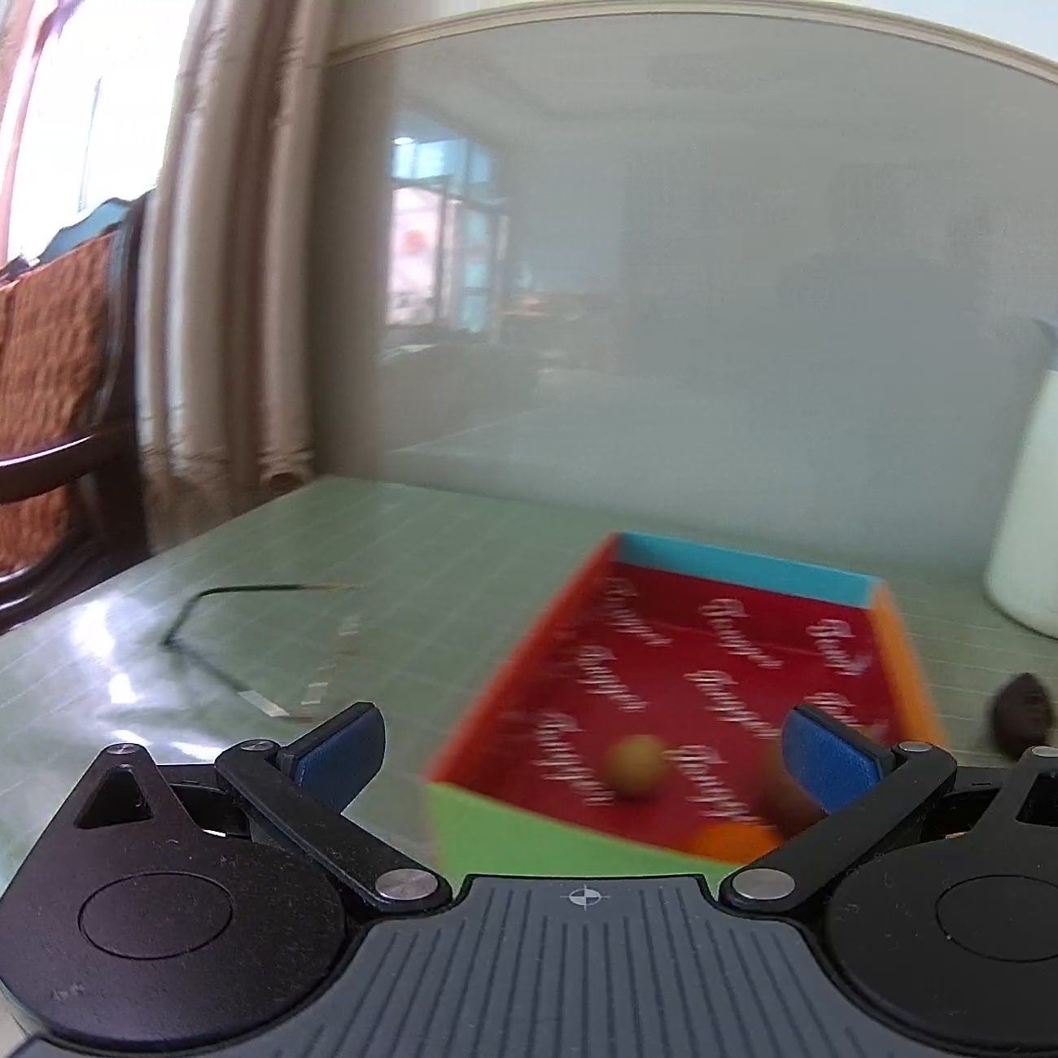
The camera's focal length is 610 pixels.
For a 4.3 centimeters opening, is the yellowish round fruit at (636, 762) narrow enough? yes
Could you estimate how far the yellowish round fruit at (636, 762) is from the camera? 23.1 centimeters
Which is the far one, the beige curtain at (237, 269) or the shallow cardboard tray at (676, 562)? the beige curtain
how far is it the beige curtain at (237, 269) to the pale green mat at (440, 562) 43.6 centimeters
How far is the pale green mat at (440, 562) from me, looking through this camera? 44.0 centimeters
